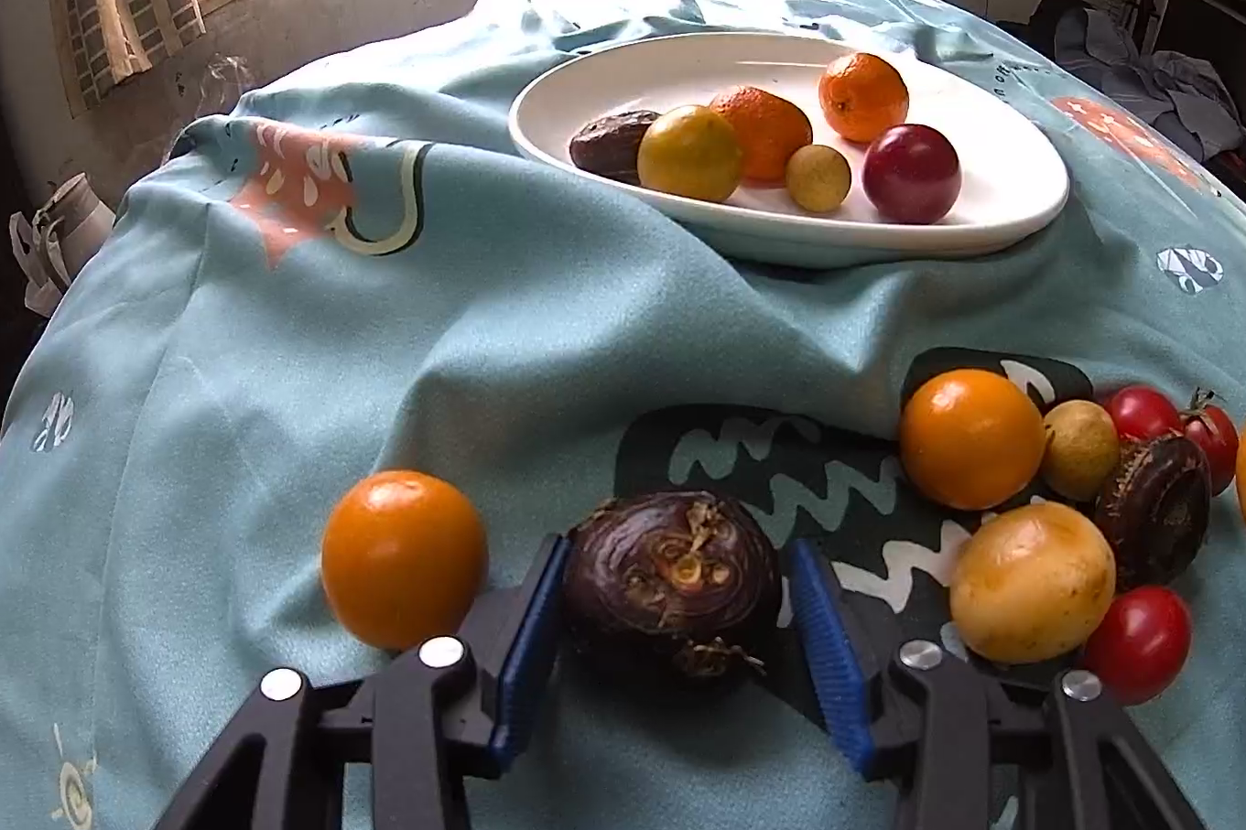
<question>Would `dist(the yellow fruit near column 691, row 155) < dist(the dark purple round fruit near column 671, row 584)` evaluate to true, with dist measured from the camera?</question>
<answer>No.</answer>
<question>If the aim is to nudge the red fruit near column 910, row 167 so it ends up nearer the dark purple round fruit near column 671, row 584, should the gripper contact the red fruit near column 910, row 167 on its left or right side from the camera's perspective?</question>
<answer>Right.</answer>
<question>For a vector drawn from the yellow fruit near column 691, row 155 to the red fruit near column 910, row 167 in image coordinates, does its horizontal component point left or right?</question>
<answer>Right.</answer>
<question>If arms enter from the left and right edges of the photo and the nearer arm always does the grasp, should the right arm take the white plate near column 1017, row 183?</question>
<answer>Yes.</answer>
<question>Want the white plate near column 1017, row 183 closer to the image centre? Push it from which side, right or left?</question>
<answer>Right.</answer>
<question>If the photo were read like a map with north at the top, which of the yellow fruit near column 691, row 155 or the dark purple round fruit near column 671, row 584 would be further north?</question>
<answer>The yellow fruit.</answer>
